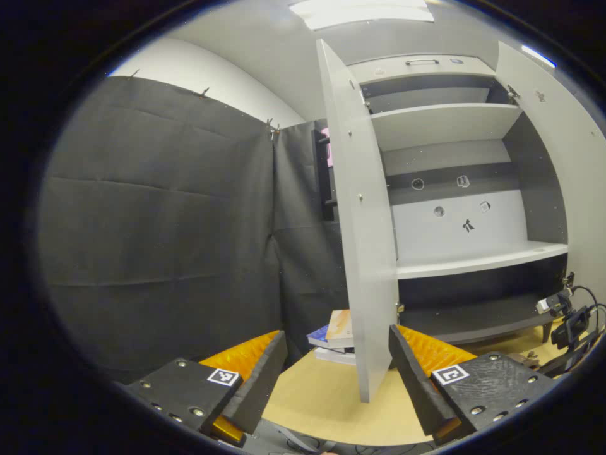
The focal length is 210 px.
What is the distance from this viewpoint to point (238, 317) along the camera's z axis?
89.4 centimetres

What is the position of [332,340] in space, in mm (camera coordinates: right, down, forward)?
(74, 365, 485)

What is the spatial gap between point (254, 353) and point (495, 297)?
0.720 m

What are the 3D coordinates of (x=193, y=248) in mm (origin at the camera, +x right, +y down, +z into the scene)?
(-528, 110, 862)

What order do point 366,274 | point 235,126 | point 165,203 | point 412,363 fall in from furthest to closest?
point 235,126 > point 165,203 > point 366,274 > point 412,363

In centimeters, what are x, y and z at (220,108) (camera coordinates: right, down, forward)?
(-61.9, -94.1, 110.9)

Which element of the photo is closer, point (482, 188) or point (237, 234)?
point (482, 188)

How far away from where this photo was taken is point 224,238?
0.988 meters

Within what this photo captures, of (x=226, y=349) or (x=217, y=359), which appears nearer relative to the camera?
(x=217, y=359)

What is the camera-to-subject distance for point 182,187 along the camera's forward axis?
2.848ft

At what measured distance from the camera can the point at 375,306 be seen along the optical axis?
0.231 metres

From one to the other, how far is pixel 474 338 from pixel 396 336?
0.373 meters

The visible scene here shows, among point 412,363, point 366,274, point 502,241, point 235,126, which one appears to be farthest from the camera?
point 235,126

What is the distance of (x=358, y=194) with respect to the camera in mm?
233

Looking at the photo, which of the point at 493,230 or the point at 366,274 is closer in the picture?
the point at 366,274

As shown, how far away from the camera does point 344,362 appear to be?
46.4cm

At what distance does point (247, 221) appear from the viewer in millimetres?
974

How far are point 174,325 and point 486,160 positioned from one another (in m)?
1.411

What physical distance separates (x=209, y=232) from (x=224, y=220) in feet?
0.354

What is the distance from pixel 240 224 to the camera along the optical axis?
974 millimetres

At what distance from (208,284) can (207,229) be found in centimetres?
30.6

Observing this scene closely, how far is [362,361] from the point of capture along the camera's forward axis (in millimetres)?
181

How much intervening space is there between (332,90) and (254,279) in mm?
918
